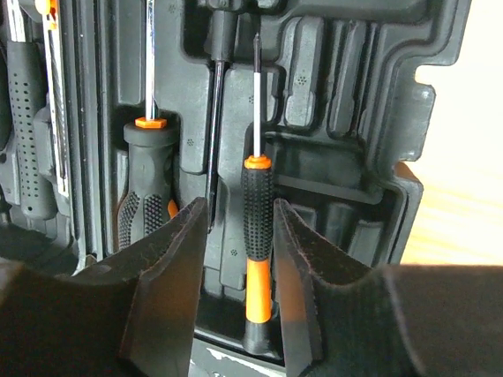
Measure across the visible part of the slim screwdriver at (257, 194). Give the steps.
True size ≈ 14.4 cm
Edges: (255, 34), (259, 353)
Size in the image = √((259 - 255)² + (353 - 34)²) = 319 px
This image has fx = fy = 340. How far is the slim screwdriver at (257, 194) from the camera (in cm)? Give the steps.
Depth = focal length · true size / size in the image = 340 · 14.4 / 319 = 15.3 cm
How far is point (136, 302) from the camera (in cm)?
5.9
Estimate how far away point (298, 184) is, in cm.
15.8
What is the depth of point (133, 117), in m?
0.168
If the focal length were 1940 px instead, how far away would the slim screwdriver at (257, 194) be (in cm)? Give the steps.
Depth = focal length · true size / size in the image = 1940 · 14.4 / 319 = 87.6 cm
